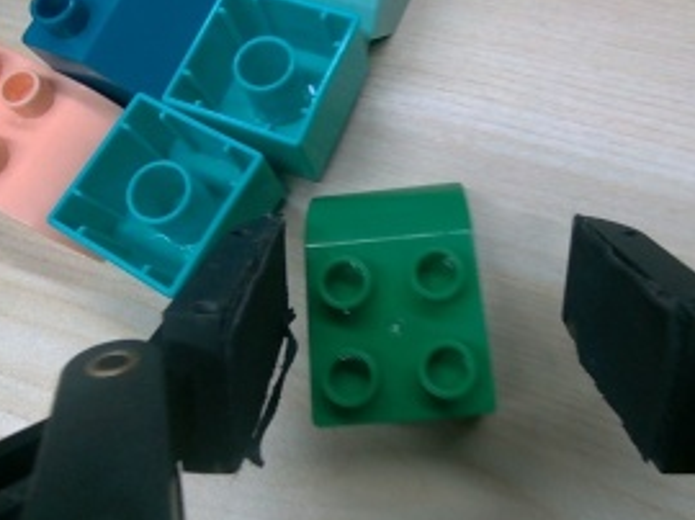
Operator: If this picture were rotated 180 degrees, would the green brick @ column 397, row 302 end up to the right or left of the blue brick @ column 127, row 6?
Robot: Left.
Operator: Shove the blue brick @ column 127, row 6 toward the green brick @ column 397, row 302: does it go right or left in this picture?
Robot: Right.
